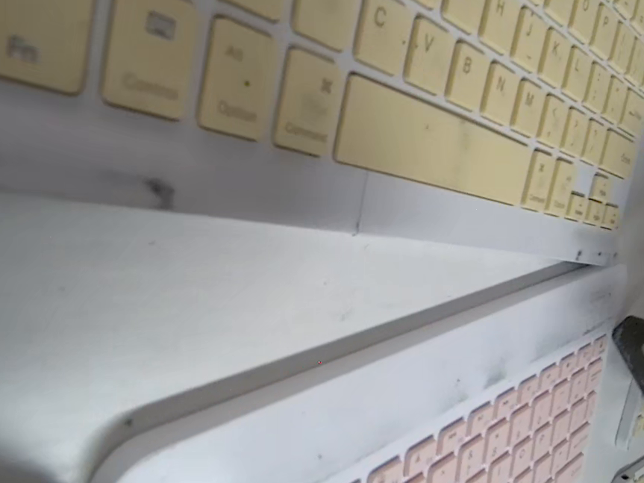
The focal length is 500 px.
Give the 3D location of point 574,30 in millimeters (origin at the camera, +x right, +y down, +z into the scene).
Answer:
(84, -65, 166)

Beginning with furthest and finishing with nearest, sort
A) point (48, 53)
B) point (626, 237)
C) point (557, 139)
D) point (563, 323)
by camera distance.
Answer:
1. point (626, 237)
2. point (563, 323)
3. point (557, 139)
4. point (48, 53)

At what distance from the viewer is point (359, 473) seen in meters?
0.15

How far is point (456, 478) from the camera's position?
7.35 inches

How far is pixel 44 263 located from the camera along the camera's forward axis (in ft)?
0.27

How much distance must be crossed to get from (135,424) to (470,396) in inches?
4.79

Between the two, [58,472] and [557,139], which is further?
[557,139]

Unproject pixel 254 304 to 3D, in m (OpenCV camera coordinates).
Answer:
(-0.015, 0.013, 0.109)

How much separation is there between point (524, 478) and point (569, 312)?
7.5 centimetres

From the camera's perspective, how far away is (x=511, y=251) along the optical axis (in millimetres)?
173

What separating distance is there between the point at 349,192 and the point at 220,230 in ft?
0.11

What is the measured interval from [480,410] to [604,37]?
13.5 centimetres

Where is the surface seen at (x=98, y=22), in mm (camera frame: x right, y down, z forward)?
(-34, -31, 77)

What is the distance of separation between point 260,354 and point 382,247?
0.04 metres

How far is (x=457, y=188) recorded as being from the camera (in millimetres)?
143

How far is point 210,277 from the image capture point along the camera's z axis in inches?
3.96

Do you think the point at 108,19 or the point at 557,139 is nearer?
the point at 108,19

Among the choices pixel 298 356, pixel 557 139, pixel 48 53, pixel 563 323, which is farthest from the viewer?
pixel 563 323

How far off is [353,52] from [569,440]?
0.769ft

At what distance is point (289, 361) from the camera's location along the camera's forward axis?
120 millimetres

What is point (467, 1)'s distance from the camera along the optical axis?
0.13m

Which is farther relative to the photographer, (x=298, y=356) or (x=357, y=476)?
(x=357, y=476)

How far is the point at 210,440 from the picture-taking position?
0.360 ft
